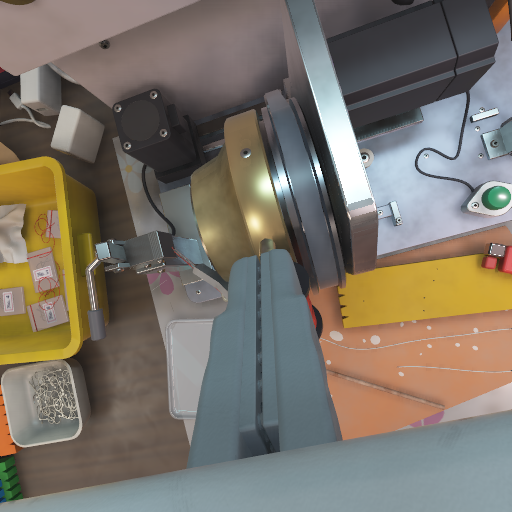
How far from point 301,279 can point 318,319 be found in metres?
0.03

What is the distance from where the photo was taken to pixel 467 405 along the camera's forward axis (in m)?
0.30

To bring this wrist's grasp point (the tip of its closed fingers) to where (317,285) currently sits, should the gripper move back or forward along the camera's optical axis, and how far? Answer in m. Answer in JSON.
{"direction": "forward", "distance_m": 0.029}

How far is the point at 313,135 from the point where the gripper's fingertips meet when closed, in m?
0.06

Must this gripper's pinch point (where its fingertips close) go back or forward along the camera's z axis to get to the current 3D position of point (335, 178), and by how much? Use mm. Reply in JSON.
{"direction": "back", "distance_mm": 18}

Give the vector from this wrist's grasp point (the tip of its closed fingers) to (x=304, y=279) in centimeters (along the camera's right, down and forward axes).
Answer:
(1.6, 1.0, -0.9)

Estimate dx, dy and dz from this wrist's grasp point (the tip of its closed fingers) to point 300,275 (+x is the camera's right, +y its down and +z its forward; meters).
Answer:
(0.014, 0.009, -0.007)

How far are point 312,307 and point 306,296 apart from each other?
2.4 centimetres

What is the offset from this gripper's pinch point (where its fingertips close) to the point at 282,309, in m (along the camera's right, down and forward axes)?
(0.003, 0.015, -0.056)

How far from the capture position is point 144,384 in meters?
0.35

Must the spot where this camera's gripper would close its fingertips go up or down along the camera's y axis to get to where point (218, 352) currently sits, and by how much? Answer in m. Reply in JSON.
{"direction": "down", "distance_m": 0.025}

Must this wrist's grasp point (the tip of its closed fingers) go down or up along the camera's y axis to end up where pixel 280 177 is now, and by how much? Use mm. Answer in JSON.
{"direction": "up", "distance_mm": 34}

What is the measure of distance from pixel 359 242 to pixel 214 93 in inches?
8.97

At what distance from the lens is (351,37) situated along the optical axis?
0.22 m

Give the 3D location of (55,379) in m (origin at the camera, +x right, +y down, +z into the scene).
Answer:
(-0.219, 0.135, 0.364)

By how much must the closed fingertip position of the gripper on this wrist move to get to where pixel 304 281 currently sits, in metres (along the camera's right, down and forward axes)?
(0.016, 0.011, -0.010)

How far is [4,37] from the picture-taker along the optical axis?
16.2cm

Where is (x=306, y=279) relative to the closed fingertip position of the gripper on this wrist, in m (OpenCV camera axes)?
(0.016, 0.010, -0.009)

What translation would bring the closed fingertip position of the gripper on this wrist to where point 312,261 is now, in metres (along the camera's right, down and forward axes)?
(0.023, 0.003, 0.015)

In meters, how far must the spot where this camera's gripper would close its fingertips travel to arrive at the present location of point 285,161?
0.04
